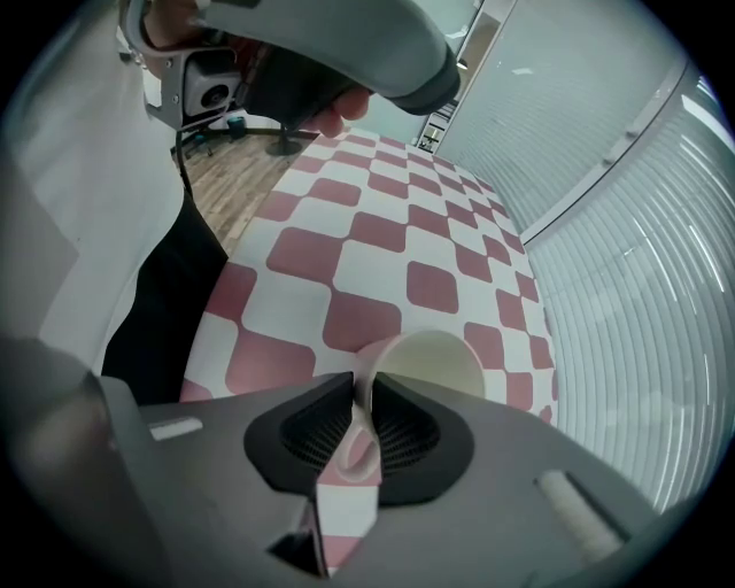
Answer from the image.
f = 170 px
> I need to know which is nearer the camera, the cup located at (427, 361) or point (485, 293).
the cup located at (427, 361)
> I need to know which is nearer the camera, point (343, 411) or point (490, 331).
point (343, 411)
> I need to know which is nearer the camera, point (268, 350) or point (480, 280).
point (268, 350)
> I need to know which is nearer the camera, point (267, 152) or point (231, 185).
point (231, 185)
